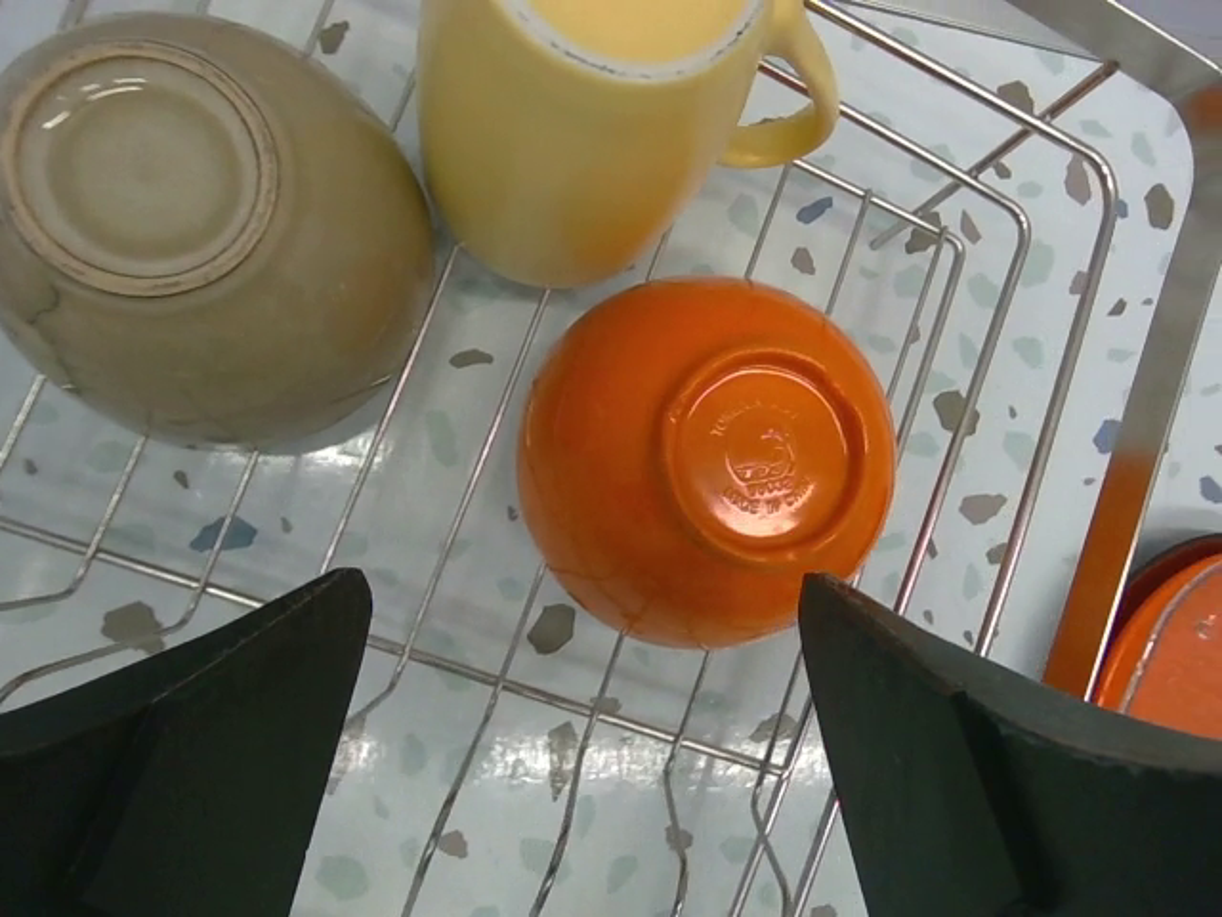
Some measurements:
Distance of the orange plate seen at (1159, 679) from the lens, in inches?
11.0 in
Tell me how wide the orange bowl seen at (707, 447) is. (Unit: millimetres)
103 mm
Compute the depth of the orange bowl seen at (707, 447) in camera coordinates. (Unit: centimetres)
18.2 cm
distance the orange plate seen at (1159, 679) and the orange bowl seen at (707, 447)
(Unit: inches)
8.8 in
